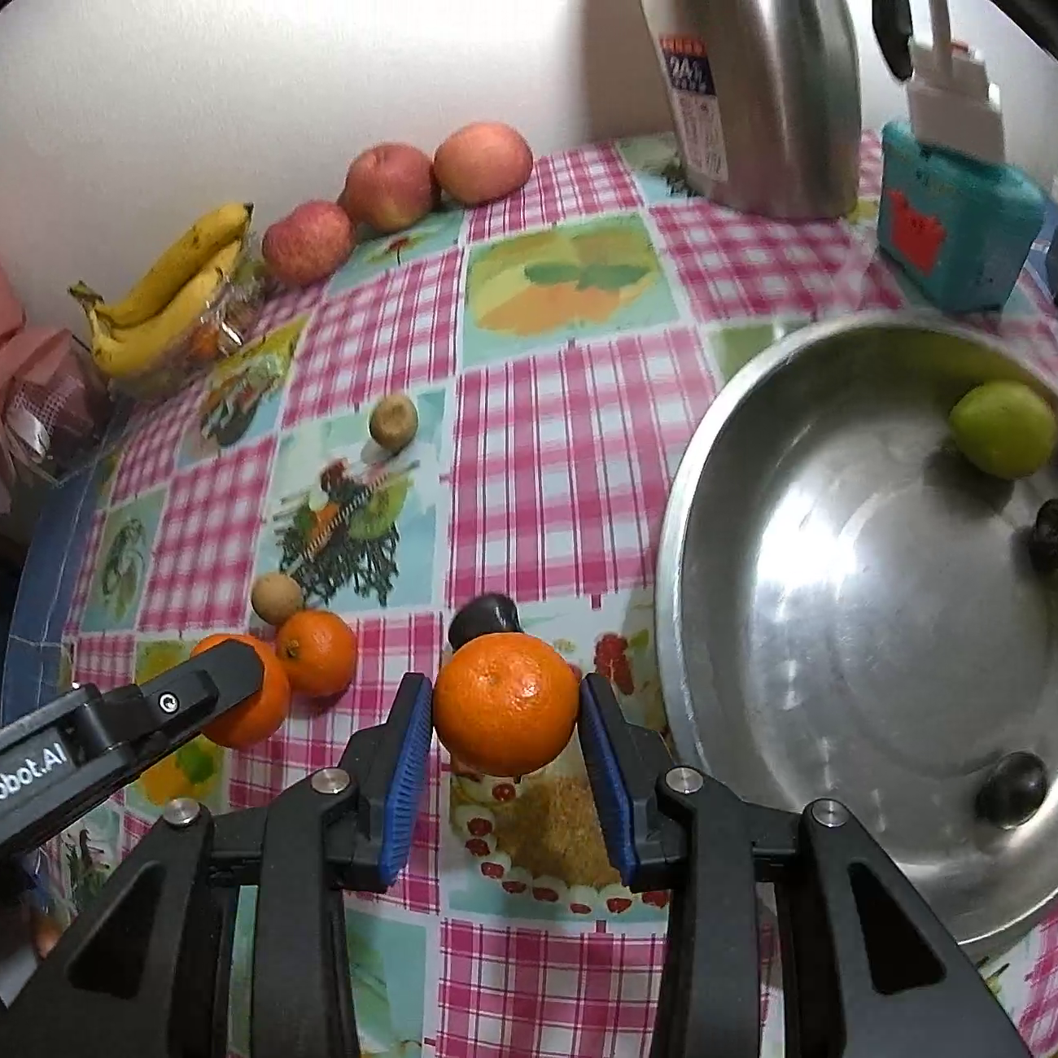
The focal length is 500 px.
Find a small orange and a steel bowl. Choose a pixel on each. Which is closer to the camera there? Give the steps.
Small orange: at (504, 696), depth: about 11.1 cm
Steel bowl: at (861, 637), depth: about 13.8 cm
Comparison: 11.1 < 13.8
Closer to the camera: small orange
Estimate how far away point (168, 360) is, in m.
0.346
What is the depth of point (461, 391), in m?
0.240
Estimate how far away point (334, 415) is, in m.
0.270
